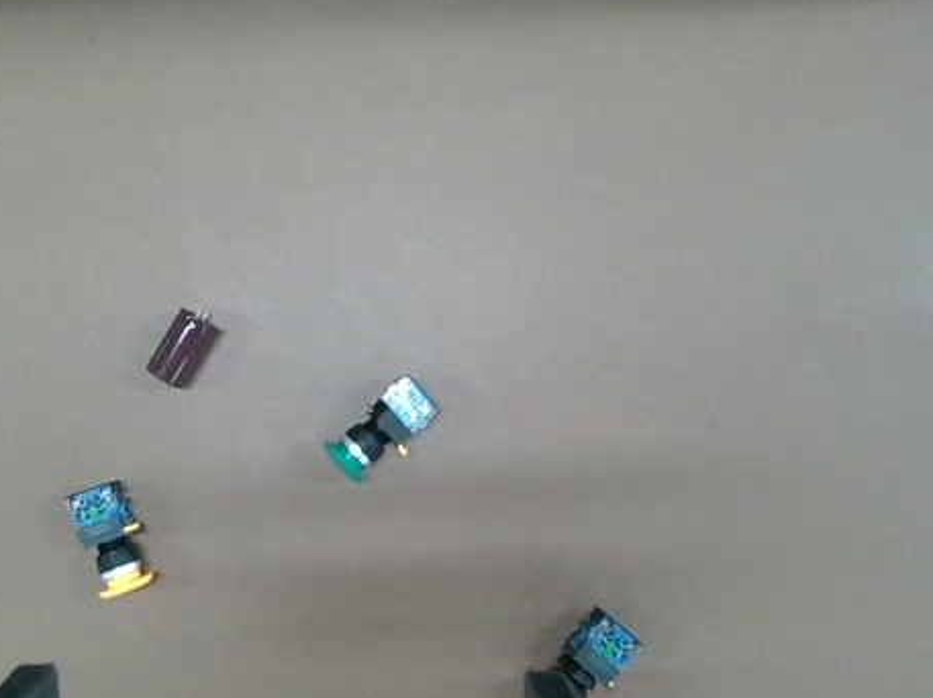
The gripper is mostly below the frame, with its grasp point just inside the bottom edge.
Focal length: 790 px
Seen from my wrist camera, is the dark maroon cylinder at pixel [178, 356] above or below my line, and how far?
4.4 centimeters up

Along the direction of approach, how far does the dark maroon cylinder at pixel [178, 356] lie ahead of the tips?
Approx. 39.8 centimeters

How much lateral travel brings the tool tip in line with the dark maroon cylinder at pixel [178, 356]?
10.5 centimeters to the left

